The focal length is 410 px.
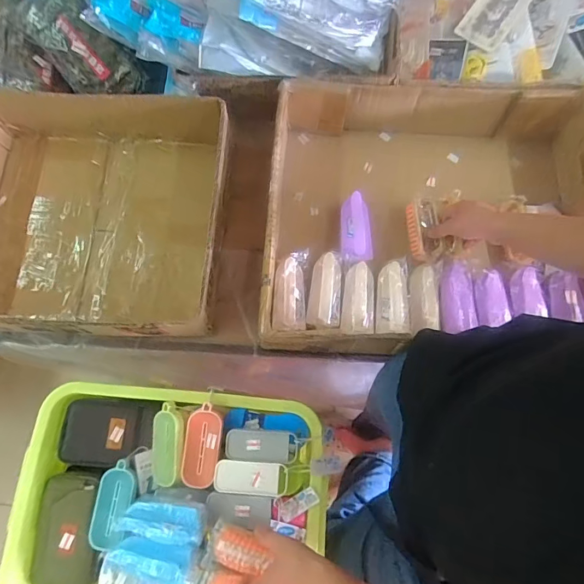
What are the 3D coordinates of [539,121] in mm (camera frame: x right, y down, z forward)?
(487, -336, 810)

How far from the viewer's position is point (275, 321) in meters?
0.72

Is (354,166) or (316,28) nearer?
(316,28)

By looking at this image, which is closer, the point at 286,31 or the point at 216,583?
the point at 216,583

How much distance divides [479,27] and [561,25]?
170mm

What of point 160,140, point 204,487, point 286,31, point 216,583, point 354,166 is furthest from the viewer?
point 354,166

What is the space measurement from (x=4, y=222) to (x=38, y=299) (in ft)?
0.62

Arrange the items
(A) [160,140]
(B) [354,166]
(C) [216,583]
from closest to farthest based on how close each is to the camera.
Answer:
(C) [216,583] < (A) [160,140] < (B) [354,166]

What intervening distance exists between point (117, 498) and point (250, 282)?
432 millimetres

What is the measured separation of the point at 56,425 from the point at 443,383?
2.176ft

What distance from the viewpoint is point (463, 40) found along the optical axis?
85.9 centimetres

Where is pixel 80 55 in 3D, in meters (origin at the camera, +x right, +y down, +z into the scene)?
(-0.427, -0.477, 0.831)

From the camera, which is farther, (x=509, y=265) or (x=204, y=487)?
(x=509, y=265)

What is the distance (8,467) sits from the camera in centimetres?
144.2

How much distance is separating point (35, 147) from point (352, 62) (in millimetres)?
675

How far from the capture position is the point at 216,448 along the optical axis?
69.1cm

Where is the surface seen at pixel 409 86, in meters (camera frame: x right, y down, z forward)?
(0.222, -0.389, 0.781)

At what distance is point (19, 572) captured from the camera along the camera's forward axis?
26.21 inches

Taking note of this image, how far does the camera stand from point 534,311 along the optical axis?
28.42 inches

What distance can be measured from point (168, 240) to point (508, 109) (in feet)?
2.36

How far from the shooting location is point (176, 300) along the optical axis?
2.686 ft

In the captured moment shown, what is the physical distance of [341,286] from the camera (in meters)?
0.75

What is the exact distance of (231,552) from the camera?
23.18 inches
